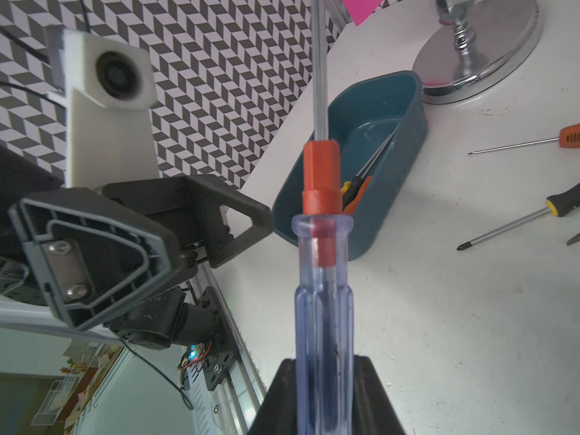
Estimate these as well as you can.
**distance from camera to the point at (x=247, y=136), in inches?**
Roughly 24.4in from the viewpoint.

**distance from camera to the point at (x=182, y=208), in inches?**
Roughly 7.1in from the viewpoint.

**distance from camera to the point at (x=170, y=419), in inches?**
Roughly 15.5in from the viewpoint.

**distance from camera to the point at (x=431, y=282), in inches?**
Roughly 8.7in from the viewpoint.

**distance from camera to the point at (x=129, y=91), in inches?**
Roughly 6.2in from the viewpoint.

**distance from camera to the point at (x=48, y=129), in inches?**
Roughly 18.5in from the viewpoint.

